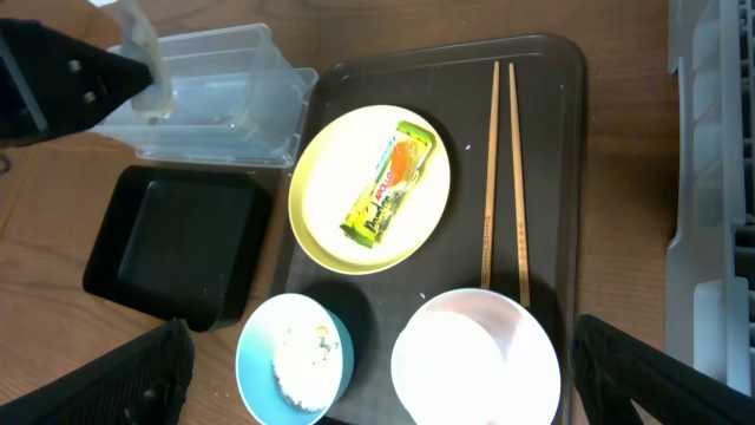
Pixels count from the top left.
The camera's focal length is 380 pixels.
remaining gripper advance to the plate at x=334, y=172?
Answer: 347mm
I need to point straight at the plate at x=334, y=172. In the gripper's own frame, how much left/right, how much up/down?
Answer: Left by 48mm, down by 72mm
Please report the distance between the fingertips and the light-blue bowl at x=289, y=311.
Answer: 313mm
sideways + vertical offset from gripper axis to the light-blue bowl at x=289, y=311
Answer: Left by 87mm, down by 183mm
